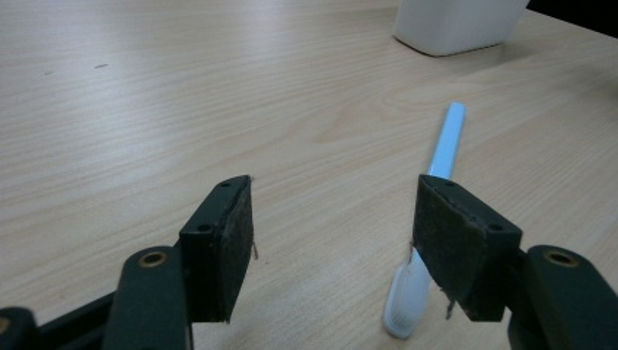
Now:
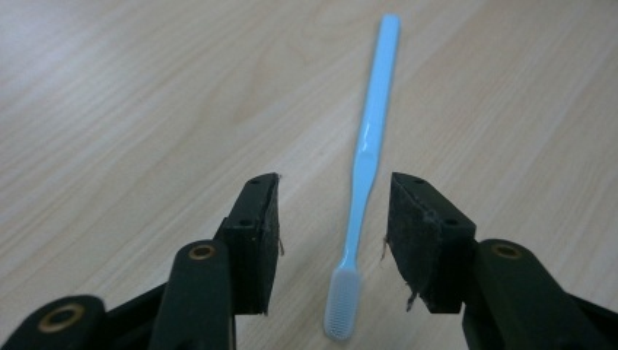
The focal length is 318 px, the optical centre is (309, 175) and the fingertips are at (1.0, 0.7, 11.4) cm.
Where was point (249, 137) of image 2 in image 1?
[330, 153]
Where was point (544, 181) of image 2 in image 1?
[614, 256]
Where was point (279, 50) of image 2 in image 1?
[362, 106]
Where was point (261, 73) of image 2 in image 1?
[346, 116]
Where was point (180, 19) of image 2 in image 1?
[286, 73]
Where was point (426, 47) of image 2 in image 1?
[488, 131]
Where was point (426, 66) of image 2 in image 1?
[488, 143]
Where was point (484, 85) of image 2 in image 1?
[543, 167]
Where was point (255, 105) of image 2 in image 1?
[338, 134]
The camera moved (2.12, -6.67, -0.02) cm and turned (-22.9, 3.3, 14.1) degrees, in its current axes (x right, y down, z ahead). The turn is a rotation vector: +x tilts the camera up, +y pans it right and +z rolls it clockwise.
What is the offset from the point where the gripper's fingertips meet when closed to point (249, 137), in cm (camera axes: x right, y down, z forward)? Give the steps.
Match in image 1: (330, 153)
Lens distortion: small
Corrected for the turn = (330, 153) rotated by (22.9, -3.3, -14.1) degrees = (289, 13)
Shift in y = 13 − 137 = -124 px
Pixels from centre = 13 − 175 = -162 px
Depth = (focal length × move down − pixels from centre × move ahead) ÷ shift = (318 × (-6.67) − (-162) × (-0.02)) ÷ (-124) = (-2121.06 − 3.24) ÷ (-124) = -2124.3 ÷ (-124) = 17.1 cm
Right of the camera = (x − centre x) × depth ÷ focal length = (249 − 309) × 17.1 ÷ 318 = -3.2 cm
Down from the camera = (y − centre y) × depth ÷ focal length = (137 − 175) × 17.1 ÷ 318 = -2.0 cm
From the fingertips = (right, down, depth) − fingertips = (-3.2, -2.0, 17.1) − (1.0, 0.7, 11.4) = (-4.2, -2.7, 5.7) cm
Between the fingers? no
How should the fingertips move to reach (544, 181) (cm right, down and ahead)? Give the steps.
Match in image 1: (614, 256)
Lens distortion: small
Corrected for the turn = (614, 256) rotated by (22.9, -3.3, -14.1) degrees = (582, 55)
Shift in y = 55 − 181 = -126 px
Pixels from centre = 55 − 175 = -120 px
Depth = (focal length × move down − pixels from centre × move ahead) ÷ shift = (318 × (-6.67) − (-120) × (-0.02)) ÷ (-126) = (-2121.06 − 2.4) ÷ (-126) = -2123.46 ÷ (-126) = 16.9 cm
Right of the camera ≈ 12.7 cm
Down from the camera ≈ 0.3 cm
From the fingertips = (right, down, depth) − fingertips = (12.7, 0.3, 16.9) − (1.0, 0.7, 11.4) = (11.7, -0.4, 5.5) cm
Between the fingers? no
